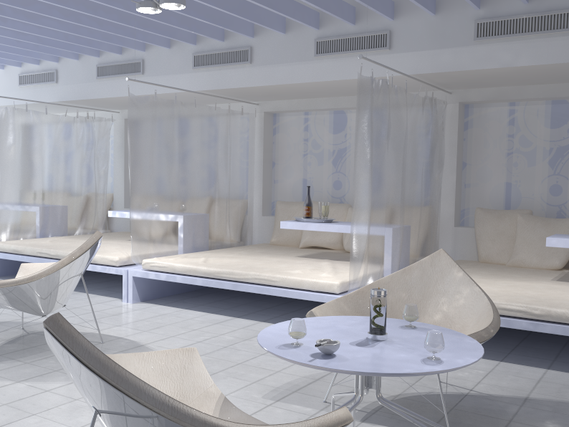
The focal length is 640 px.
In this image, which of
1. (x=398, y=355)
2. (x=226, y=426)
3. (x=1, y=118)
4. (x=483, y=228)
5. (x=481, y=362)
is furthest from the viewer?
(x=1, y=118)

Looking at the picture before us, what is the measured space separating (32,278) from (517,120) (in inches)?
175

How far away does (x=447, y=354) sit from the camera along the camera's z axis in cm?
219

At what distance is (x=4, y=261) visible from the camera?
694cm

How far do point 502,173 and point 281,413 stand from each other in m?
3.89

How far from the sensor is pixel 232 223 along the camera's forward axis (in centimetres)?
694

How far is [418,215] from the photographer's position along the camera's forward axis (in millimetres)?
5417

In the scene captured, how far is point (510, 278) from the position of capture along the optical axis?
491 cm

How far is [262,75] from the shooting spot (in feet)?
19.7

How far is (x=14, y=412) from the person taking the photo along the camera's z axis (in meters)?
2.96

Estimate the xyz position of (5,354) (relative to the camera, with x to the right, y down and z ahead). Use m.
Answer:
(-1.75, 0.88, 3.92)

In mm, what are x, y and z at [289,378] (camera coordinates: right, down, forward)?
(26, 934, 3583)

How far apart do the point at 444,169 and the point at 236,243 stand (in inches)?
92.6

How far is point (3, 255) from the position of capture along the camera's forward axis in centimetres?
652

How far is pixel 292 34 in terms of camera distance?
19.1ft

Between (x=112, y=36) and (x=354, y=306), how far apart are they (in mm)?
4245

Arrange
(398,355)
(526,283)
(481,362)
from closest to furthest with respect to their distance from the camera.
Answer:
(398,355)
(481,362)
(526,283)

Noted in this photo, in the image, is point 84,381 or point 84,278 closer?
point 84,381

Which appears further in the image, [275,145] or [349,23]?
[275,145]

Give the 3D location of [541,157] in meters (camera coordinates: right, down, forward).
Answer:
(2.35, -0.51, 5.88)

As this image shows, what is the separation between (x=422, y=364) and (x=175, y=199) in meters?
4.38

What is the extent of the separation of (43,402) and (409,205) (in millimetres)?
3308

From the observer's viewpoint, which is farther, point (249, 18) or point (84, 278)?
point (84, 278)
